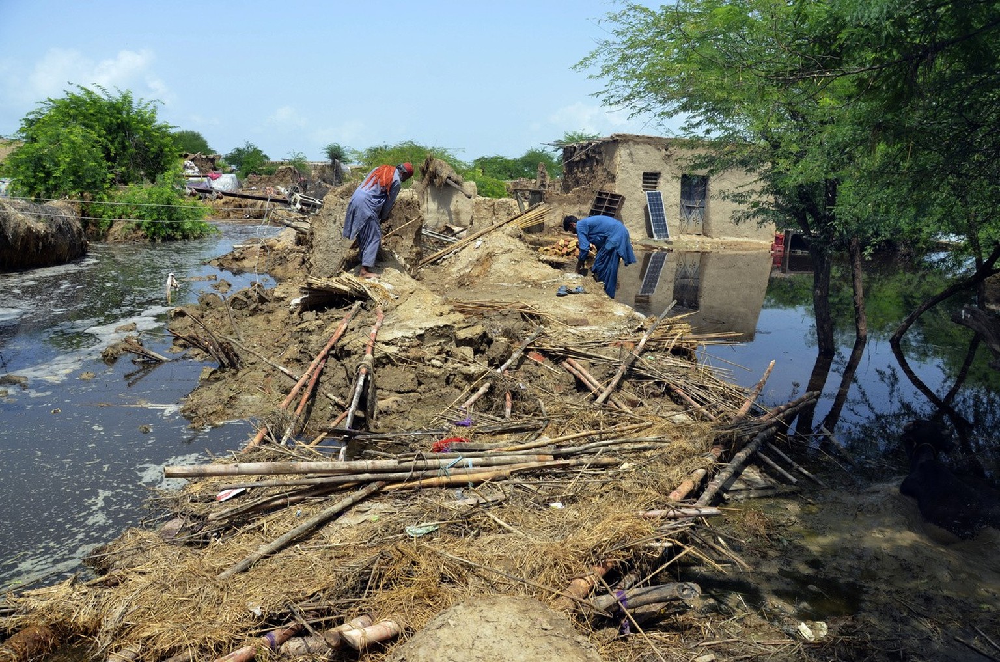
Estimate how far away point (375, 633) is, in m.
3.074
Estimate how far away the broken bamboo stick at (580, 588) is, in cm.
346.5
